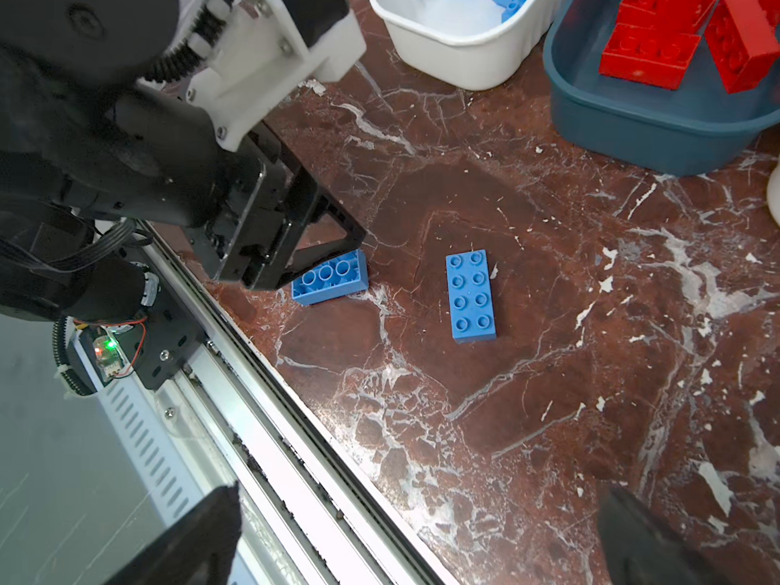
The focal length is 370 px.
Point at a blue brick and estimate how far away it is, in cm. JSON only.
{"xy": [472, 318], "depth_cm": 27.4}
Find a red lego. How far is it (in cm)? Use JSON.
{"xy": [740, 33], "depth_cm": 26.9}
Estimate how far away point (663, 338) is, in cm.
25.5
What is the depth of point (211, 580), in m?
0.08
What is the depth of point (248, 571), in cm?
27.8
